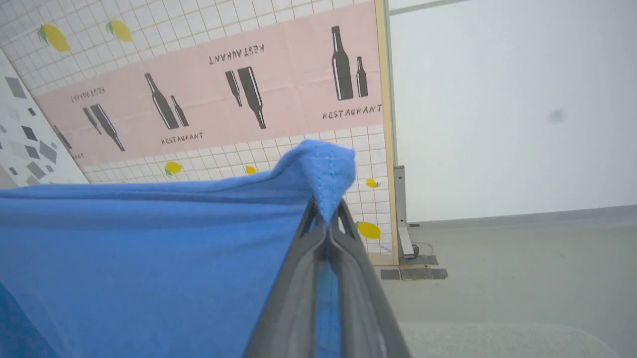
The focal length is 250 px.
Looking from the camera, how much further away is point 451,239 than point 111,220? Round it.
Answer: around 35 inches
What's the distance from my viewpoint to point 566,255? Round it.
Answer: around 34 inches
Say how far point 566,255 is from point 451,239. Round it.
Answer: around 15 inches
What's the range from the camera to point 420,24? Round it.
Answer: around 29 inches
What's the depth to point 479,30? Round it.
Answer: around 28 inches
